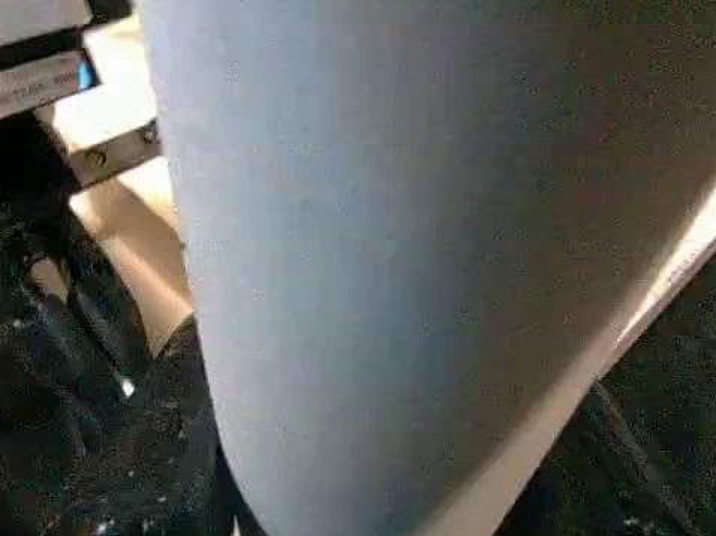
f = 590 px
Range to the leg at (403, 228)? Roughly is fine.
approximately 5 centimeters
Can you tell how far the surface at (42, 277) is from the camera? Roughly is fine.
approximately 19 centimeters
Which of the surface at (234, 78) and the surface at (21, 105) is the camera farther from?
the surface at (21, 105)
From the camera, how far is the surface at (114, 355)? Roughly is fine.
approximately 20 centimeters
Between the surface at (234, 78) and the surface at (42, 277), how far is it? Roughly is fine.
approximately 18 centimeters
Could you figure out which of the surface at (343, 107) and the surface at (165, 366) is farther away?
the surface at (165, 366)
